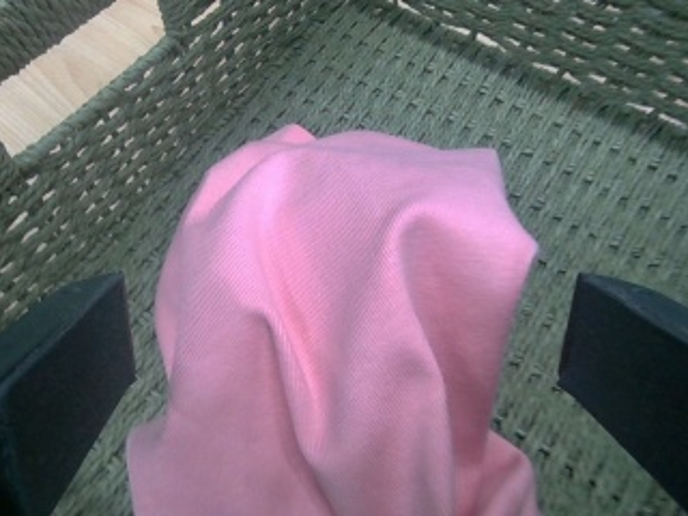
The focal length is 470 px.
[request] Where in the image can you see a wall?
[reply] (44, 91)
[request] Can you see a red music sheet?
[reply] No.
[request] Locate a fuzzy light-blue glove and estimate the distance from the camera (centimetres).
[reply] I can't find the fuzzy light-blue glove in this picture.
